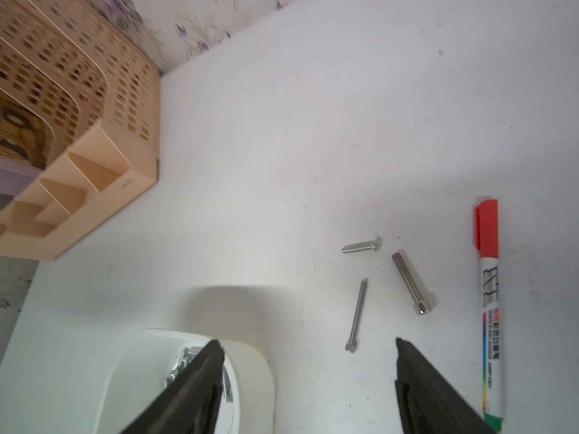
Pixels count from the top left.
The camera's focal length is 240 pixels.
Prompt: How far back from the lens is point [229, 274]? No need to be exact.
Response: ~28 cm.

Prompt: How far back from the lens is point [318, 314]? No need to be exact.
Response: ~22 cm.

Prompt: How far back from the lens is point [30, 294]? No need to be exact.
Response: ~51 cm.

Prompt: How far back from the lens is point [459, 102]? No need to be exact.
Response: ~22 cm.

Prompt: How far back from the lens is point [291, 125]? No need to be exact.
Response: ~31 cm.

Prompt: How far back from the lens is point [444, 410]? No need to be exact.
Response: ~6 cm.

